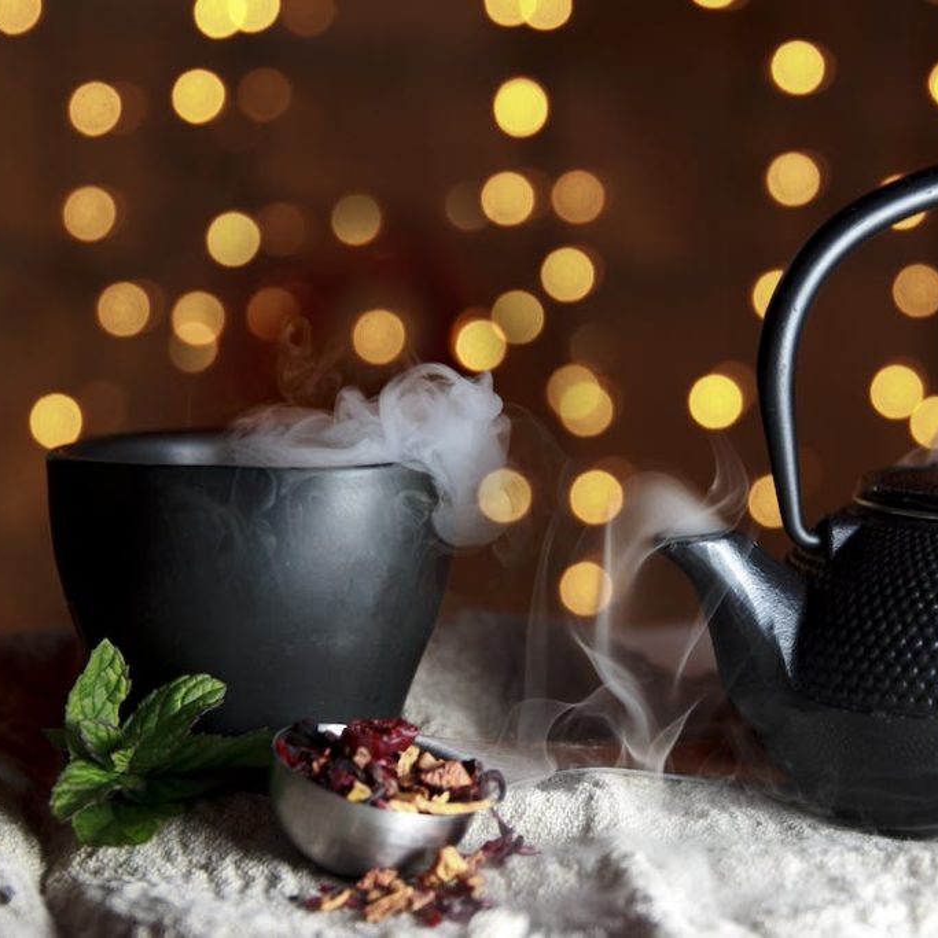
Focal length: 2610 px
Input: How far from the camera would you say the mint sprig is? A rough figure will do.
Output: About 27 inches
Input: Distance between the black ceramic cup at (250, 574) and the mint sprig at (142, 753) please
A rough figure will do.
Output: About 2 inches
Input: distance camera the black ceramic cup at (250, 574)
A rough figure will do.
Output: About 28 inches
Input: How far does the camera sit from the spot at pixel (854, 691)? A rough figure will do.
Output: About 26 inches
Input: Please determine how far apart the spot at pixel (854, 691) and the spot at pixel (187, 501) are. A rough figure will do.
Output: About 7 inches
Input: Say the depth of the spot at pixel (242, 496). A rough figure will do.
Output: About 27 inches
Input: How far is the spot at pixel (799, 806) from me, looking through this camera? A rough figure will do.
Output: About 27 inches
